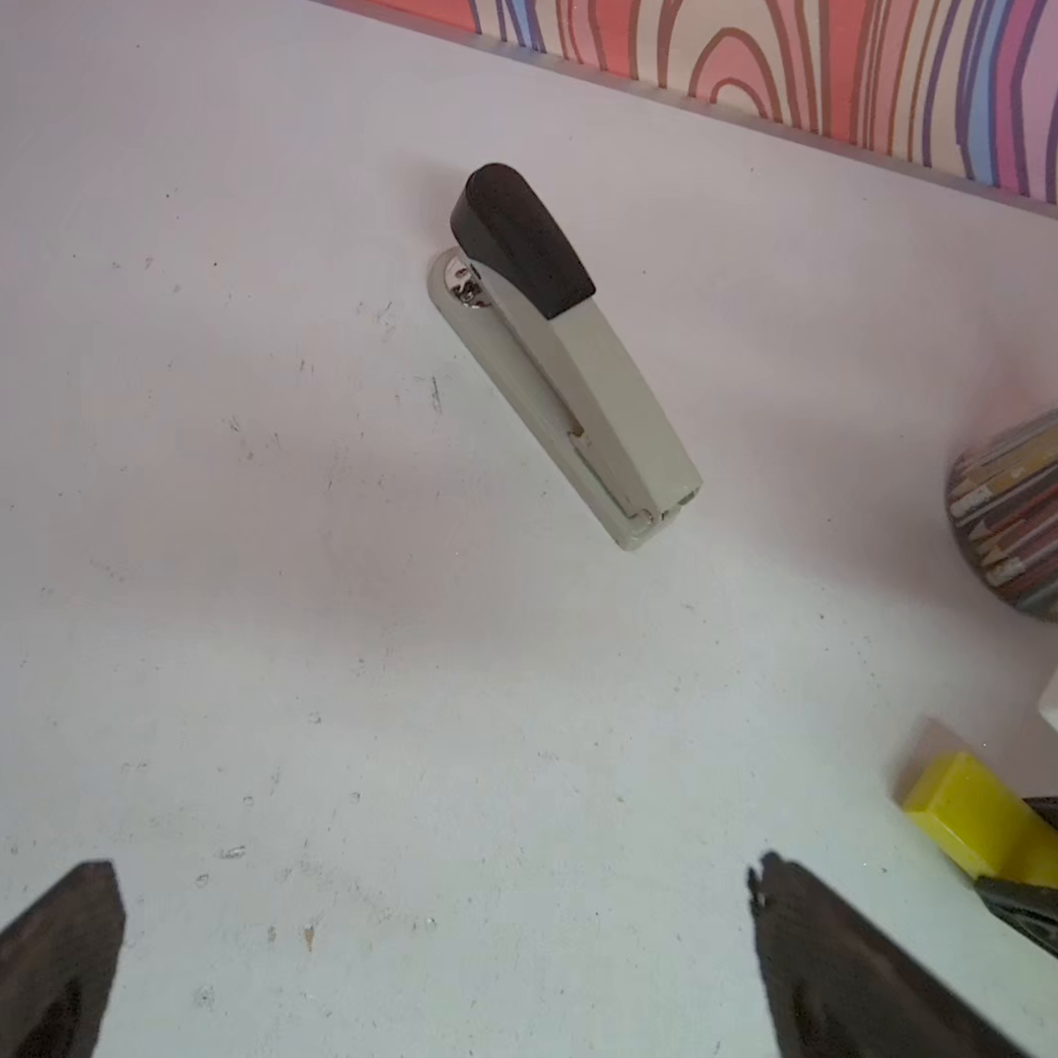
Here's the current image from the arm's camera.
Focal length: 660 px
Q1. Could you estimate how far the grey stapler is from the camera? Give it in m. Leave out the unit.
A1. 0.254

Q2. Quick one: is the grey stapler under 0.033 metres wide? Write 1 for yes and 0 for no.
A2. 0

Q3. how long the grey stapler is? Give it in m. Leave out the unit.
A3. 0.138

